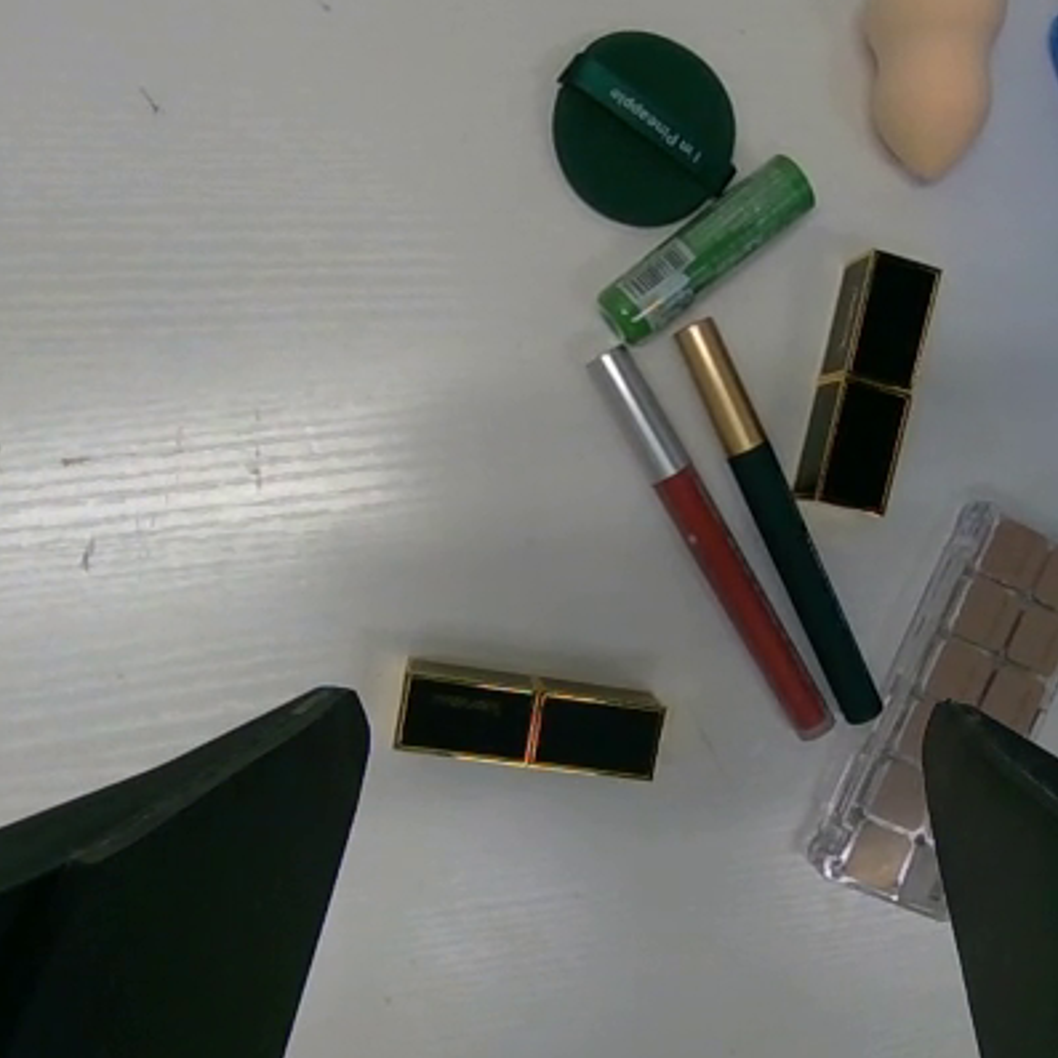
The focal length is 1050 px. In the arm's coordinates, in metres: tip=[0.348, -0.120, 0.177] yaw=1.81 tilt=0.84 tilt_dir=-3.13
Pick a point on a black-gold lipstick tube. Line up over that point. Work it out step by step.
Black-gold lipstick tube: pixel (712, 366)
Where the gripper would land: (531, 620)
Gap right in the image ≈ 0.051 m
Gap up in the image ≈ 0.073 m
Image right, in the arm's axes = (cos(yaw), sin(yaw)) = (cos(1.81), sin(1.81)) = (-0.237, 0.972)
Image up, in the arm's axes = (-sin(yaw), cos(yaw)) = (-0.972, -0.237)
Move = gap right * image right + gap up * image up = 0.051 * (-0.237, 0.972) + 0.073 * (-0.972, -0.237) = (-0.083, 0.032) m
Target = tip + move = (0.348, -0.120) + (-0.083, 0.032) = (0.265, -0.088) m
Distance to move = sqrt((-0.083)^2 + 0.032^2) = 0.089 m
Lined up before moving (within 0.02 m)? 0.089 >= 0.02, so no
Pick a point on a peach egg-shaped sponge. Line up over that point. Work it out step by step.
Peach egg-shaped sponge: pixel (936, 11)
Where the gripper would land: (531, 620)
Gap right in the image ≈ 0.106 m
Gap up in the image ≈ 0.167 m
Image right, in the arm's axes = (cos(yaw), sin(yaw)) = (cos(1.81), sin(1.81)) = (-0.237, 0.972)
Image up, in the arm's axes = (-sin(yaw), cos(yaw)) = (-0.972, -0.237)
Move = gap right * image right + gap up * image up = 0.106 * (-0.237, 0.972) + 0.167 * (-0.972, -0.237) = (-0.187, 0.063) m
Target = tip + move = (0.348, -0.120) + (-0.187, 0.063) = (0.161, -0.057) m
Distance to move = sqrt((-0.187)^2 + 0.063^2) = 0.197 m
Lined up before moving (within 0.02 m)? 0.197 >= 0.02, so no
